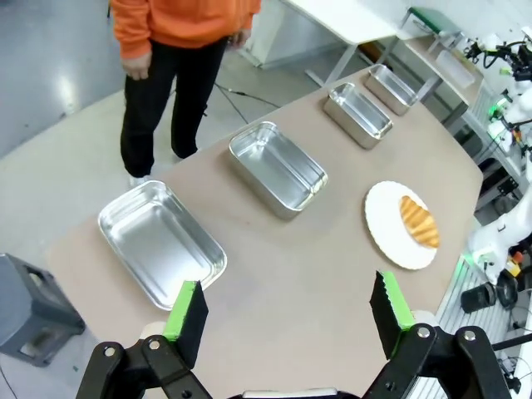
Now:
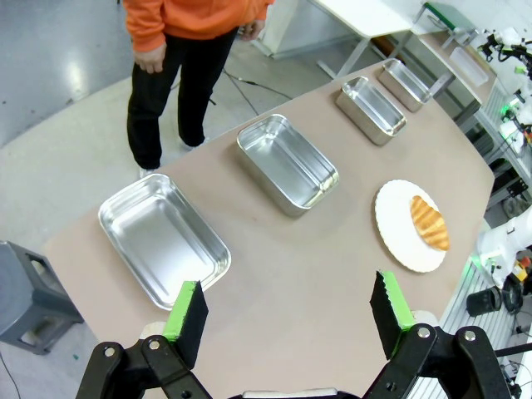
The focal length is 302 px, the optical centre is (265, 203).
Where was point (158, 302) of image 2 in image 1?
[158, 304]
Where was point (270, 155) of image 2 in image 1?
[261, 161]
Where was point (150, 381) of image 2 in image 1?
on the gripper
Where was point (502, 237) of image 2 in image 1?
[493, 234]
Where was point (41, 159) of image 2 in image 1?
[35, 172]
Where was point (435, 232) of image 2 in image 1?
[424, 230]
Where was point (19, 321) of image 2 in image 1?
[18, 332]
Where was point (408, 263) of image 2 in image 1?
[399, 260]
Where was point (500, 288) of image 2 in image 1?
[494, 284]
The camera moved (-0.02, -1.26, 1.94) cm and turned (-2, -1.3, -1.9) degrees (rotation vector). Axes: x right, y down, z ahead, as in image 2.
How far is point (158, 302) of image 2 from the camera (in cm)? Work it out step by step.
Match in image 1: (158, 304)
Lens distortion: too large to triangulate
Estimated depth ≈ 38.2 cm
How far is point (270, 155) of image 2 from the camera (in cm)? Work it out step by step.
Match in image 1: (261, 161)
Lens distortion: small
Without the rotation = (261, 161) rotated by (2, 1.3, 1.9) degrees = (269, 150)
Parallax in y = 150 − 155 = -5 px, too small to triangulate
Estimated depth ≈ 58.9 cm
